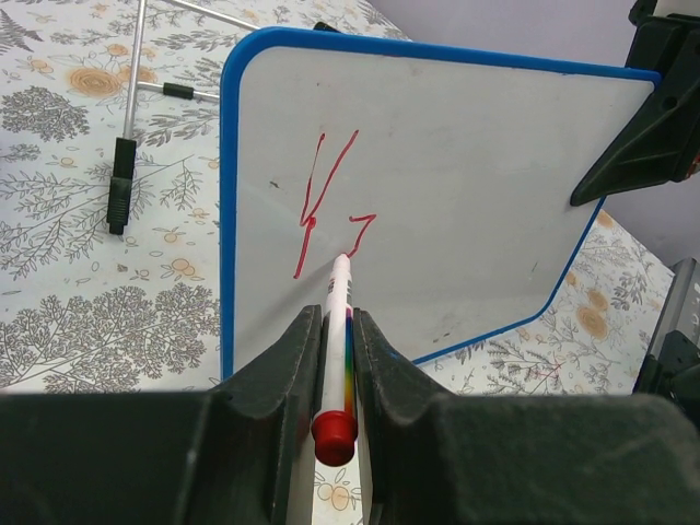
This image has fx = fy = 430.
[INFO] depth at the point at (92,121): 13.4 inches.
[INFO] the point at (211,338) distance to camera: 11.0 inches.
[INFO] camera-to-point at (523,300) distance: 13.8 inches.
